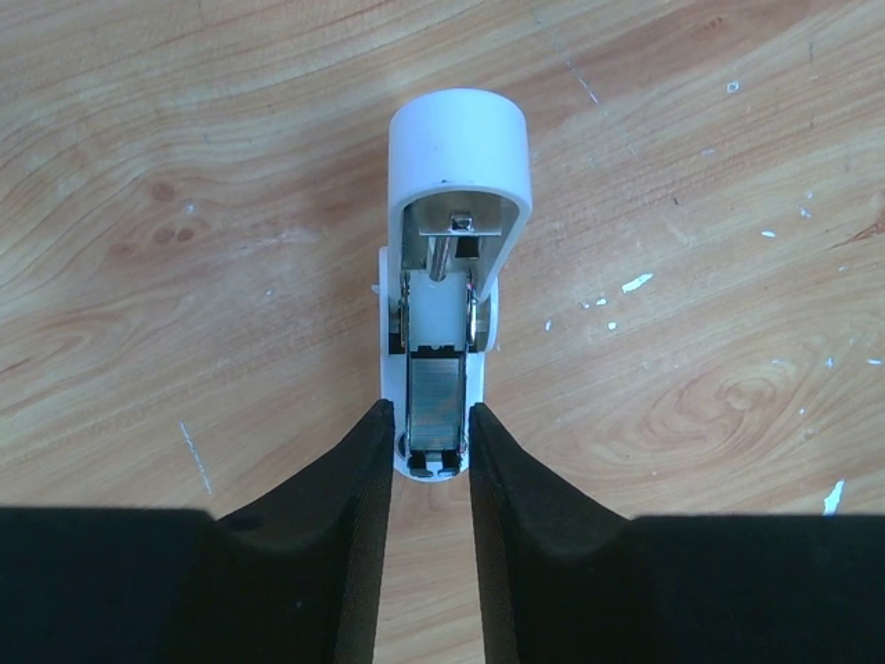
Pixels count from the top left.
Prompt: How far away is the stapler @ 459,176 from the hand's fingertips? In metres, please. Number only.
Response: 0.079

